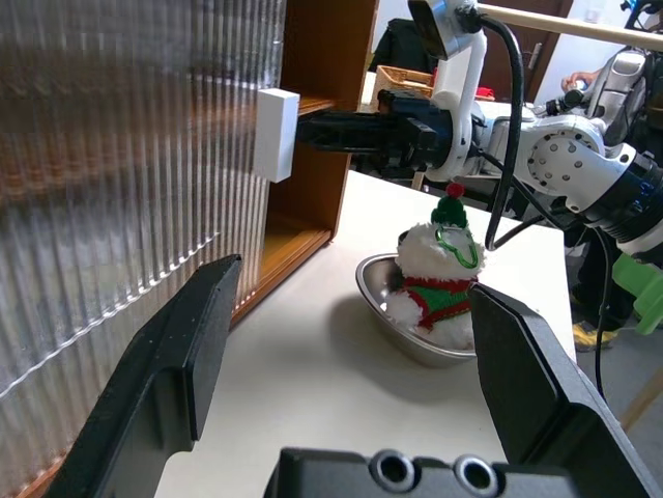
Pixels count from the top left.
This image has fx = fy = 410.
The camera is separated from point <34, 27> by 126 millimetres.
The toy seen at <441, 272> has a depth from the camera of 323 millimetres.
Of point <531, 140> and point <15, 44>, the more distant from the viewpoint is point <531, 140>.
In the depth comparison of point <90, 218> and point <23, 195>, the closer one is point <23, 195>.
